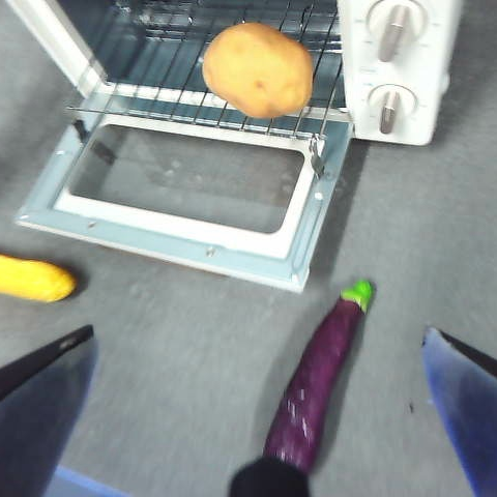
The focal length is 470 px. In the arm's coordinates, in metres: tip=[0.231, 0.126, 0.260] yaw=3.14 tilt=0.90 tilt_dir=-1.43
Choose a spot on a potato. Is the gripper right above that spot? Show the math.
Potato: at (259, 69)
Going straight down, the gripper lands at: (315, 439)
Gap right in the picture ≈ -0.018 m
Gap up in the picture ≈ 0.228 m
Picture right, in the arm's axes = (cos(yaw), sin(yaw)) = (cos(3.14), sin(3.14)) = (-1.000, 0.002)
Picture up, in the arm's axes = (-sin(yaw), cos(yaw)) = (-0.002, -1.000)
Move = gap right · picture right + gap up · picture up = -0.018 · (-1.000, 0.002) + 0.228 · (-0.002, -1.000) = (0.018, -0.228) m
Target = tip + move = (0.231, 0.126) + (0.018, -0.228) = (0.249, -0.102) m
Length of the move = √(0.018² + (-0.228)²) = 0.229 m
Lined up (within 0.02 m)? 0.229 ≥ 0.02, so no
